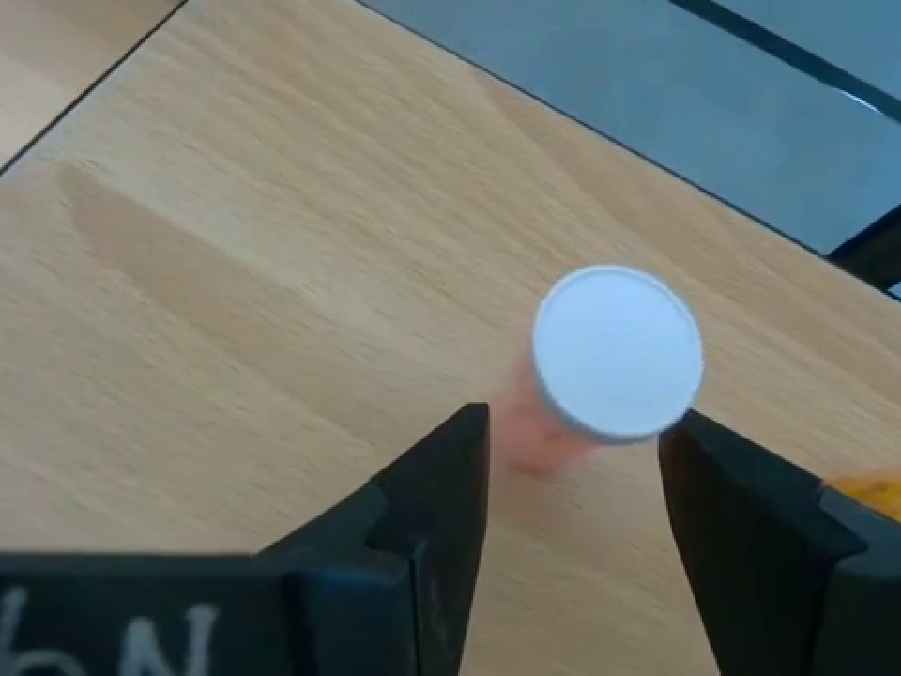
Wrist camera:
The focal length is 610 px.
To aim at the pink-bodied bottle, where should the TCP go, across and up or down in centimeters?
The lateral and vertical move bringing the gripper in line with the pink-bodied bottle is 0.1 cm right and 1.9 cm up.
